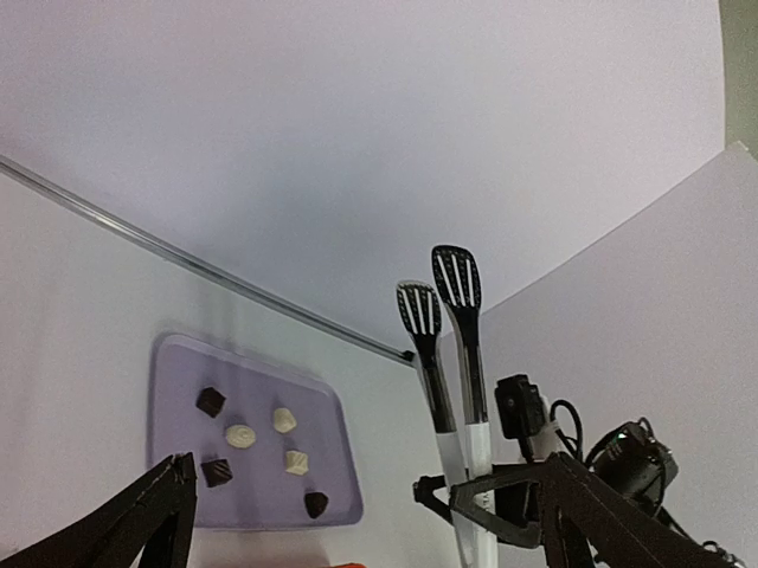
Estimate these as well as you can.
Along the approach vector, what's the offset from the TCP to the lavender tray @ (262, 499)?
Estimated 19.1 cm.
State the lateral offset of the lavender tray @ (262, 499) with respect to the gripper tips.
My estimate is 11.9 cm left.
